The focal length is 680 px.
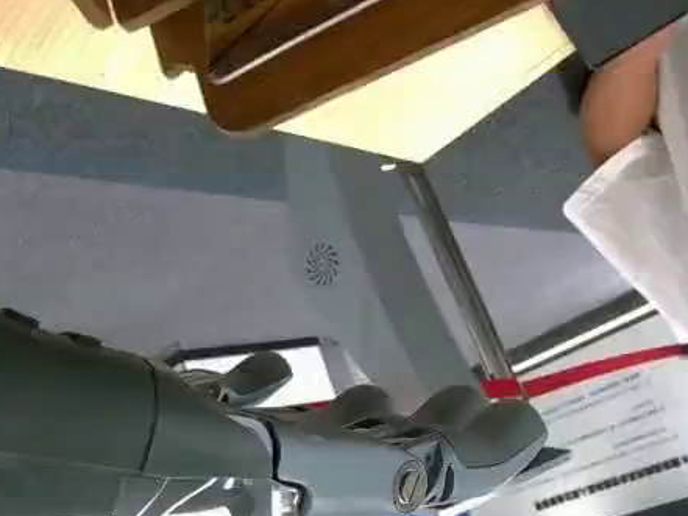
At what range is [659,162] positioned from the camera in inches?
29.36

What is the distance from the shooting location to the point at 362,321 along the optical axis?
1.34 metres

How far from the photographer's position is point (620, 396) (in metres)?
6.94

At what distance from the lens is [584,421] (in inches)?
279.34

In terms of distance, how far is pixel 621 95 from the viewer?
0.71m

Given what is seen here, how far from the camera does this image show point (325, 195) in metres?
1.43

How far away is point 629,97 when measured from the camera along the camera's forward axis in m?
0.71
